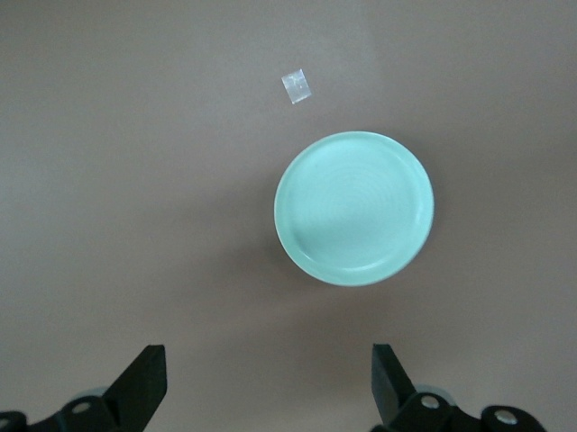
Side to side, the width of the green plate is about 18.8 centimeters.
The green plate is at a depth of 41.7 centimeters.
